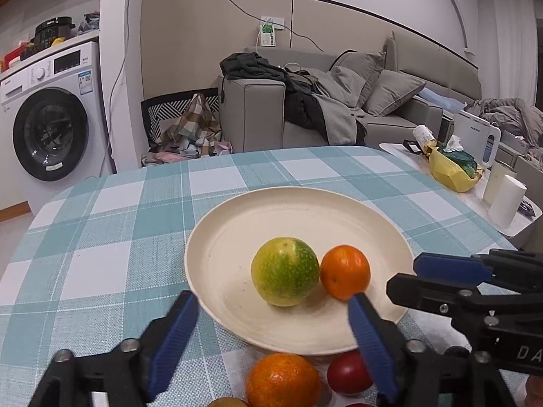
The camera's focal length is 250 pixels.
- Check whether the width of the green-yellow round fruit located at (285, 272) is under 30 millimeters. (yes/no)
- no
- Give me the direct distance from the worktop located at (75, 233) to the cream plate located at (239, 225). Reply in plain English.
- I'd say 212 millimeters.
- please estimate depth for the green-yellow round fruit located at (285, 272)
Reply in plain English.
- 156 millimeters from the camera.
